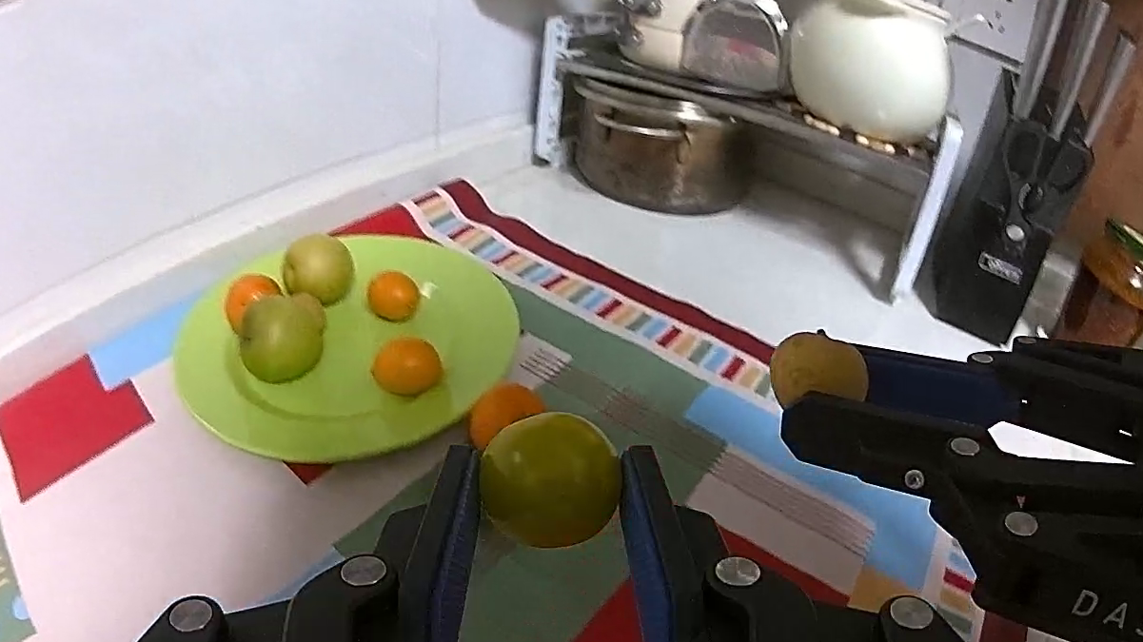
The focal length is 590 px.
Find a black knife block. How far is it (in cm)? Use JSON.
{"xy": [1023, 201], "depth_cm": 34.8}
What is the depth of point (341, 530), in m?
0.252
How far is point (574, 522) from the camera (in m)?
0.110
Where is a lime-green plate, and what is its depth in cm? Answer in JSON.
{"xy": [462, 324], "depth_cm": 37.5}
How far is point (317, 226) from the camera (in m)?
0.440
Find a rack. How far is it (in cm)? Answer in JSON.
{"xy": [747, 115], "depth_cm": 46.4}
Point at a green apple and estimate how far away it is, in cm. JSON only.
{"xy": [552, 481], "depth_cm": 10.9}
